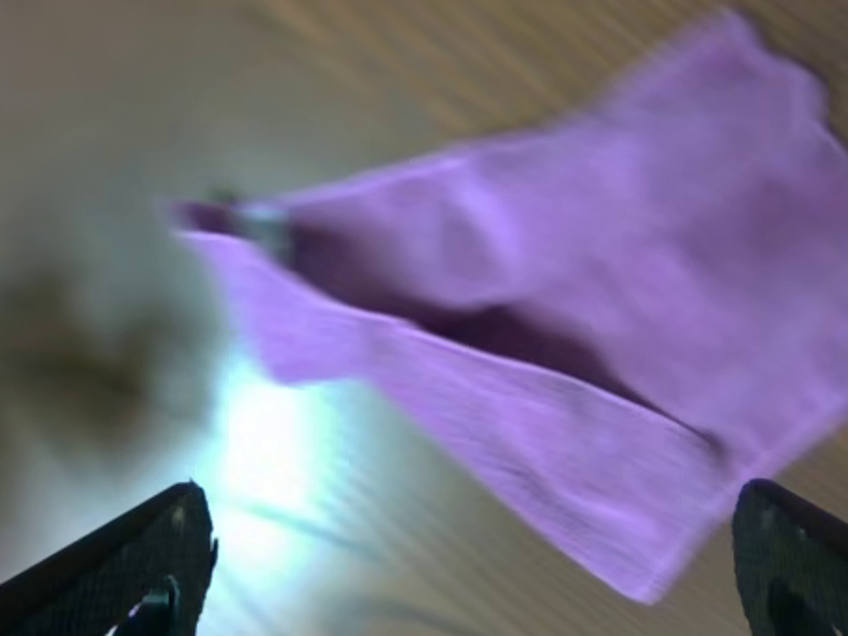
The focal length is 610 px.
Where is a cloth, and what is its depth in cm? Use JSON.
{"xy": [625, 289], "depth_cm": 27.7}
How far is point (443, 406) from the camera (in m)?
0.29
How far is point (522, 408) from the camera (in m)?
0.29
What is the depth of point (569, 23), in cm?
26.4
